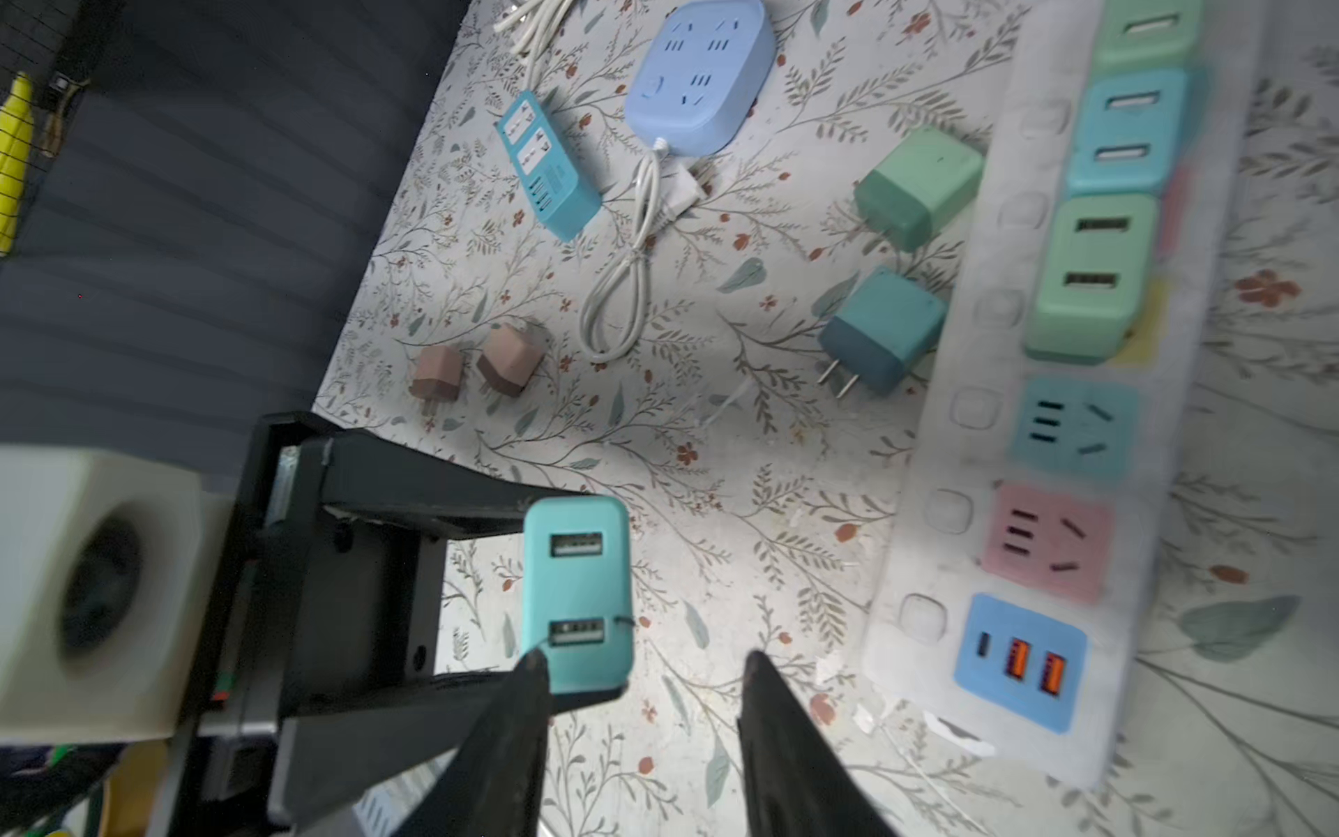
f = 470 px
the teal adapter at (579, 562) span across ... 1 inch.
the green adapter at (1104, 234)–the teal plug at (881, 333) distance ... 3 inches.
straight-line distance the teal adapter at (579, 562) to the white power strip at (932, 582) ... 6 inches.
